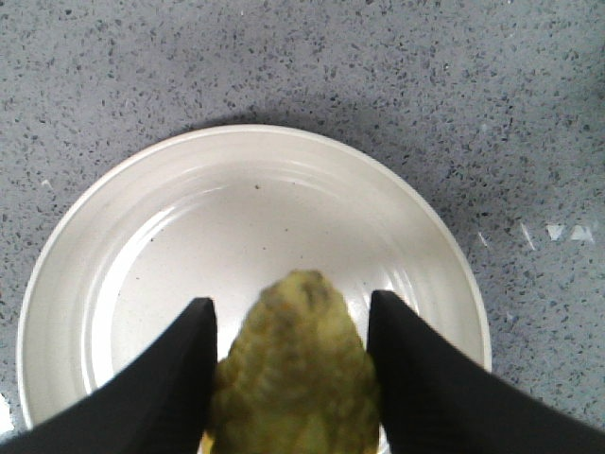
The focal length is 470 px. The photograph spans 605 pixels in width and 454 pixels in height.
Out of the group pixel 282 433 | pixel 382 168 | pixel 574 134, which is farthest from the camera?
pixel 574 134

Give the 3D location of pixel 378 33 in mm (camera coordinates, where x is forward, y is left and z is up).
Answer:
(229, -42, 85)

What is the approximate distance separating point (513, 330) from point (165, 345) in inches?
7.66

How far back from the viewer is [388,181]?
202 millimetres

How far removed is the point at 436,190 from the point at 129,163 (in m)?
0.144

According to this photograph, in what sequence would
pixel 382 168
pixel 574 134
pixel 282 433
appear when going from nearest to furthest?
1. pixel 282 433
2. pixel 382 168
3. pixel 574 134

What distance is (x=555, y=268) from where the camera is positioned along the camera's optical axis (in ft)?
0.748

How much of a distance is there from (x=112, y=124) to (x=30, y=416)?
13.9 cm

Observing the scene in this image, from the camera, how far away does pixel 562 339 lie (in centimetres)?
22.8

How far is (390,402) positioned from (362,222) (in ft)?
0.382

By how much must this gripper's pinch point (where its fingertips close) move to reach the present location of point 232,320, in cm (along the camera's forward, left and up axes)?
(10.9, 3.0, -2.5)

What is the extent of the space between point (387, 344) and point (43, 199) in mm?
197

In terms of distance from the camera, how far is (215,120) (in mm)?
231

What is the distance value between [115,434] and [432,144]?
0.199 m

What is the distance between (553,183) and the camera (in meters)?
0.227

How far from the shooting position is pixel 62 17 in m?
0.234

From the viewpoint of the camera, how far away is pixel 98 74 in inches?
9.18

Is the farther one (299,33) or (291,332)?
(299,33)

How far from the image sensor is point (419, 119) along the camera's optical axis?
0.229m

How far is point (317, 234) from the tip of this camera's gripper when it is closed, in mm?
106

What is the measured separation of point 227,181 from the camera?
0.718ft

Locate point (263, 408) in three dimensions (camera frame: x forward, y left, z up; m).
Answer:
(0.092, 0.006, -0.039)

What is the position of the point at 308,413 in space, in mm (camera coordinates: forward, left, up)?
(91, -3, -40)

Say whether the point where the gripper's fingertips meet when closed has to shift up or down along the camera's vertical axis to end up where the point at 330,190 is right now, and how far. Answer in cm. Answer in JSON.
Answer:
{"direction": "up", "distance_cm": 3.8}

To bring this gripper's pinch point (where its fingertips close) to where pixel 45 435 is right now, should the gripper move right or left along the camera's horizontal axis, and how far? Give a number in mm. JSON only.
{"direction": "left", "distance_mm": 33}

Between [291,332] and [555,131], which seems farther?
[555,131]
